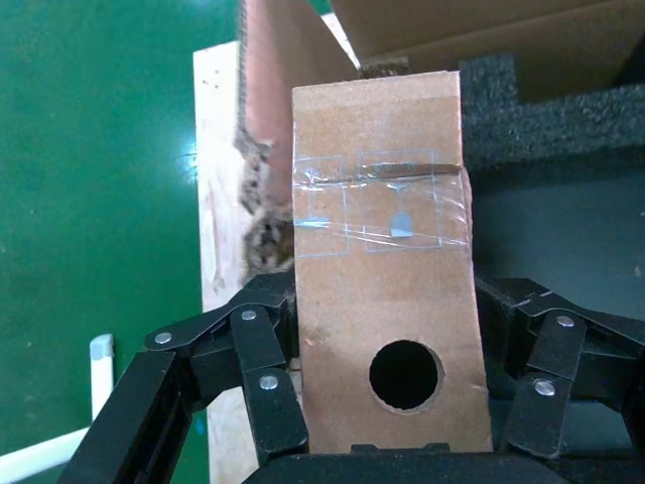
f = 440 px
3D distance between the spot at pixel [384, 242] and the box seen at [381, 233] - 0.3 cm
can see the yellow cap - no
